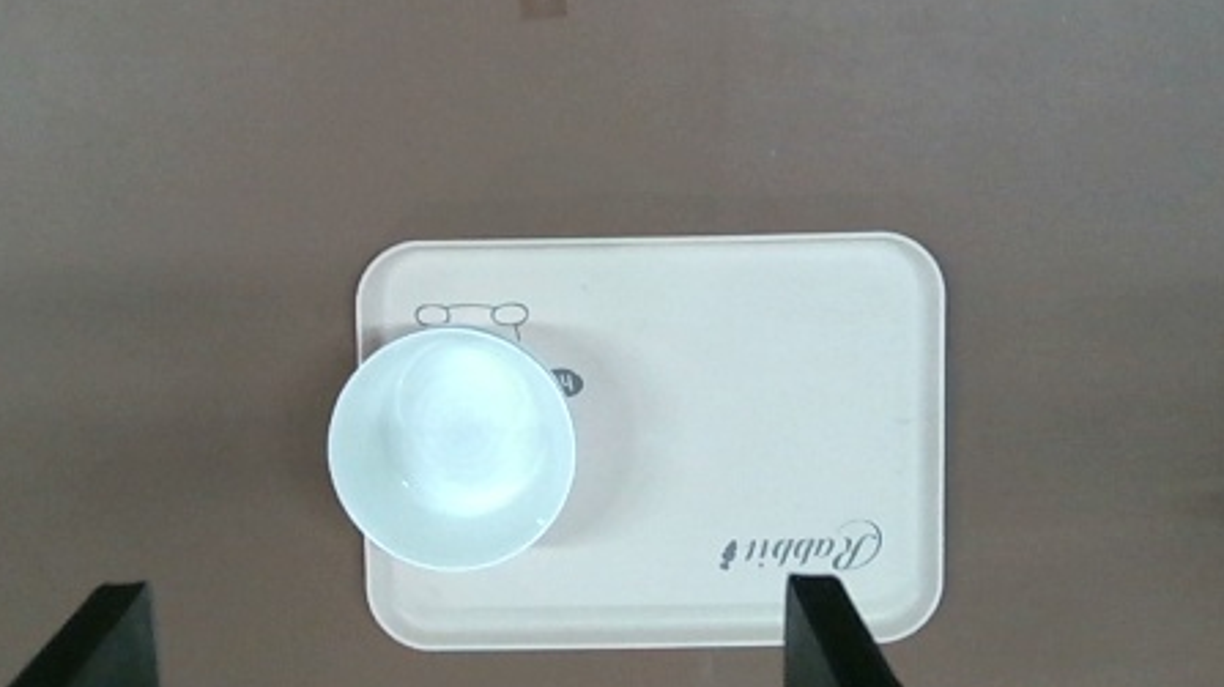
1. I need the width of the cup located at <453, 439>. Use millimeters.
118
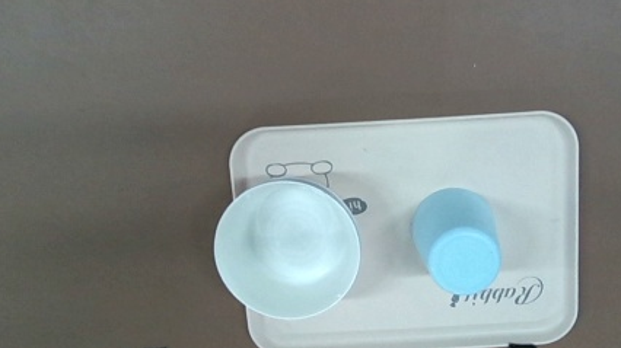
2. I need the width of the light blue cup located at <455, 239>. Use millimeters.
63
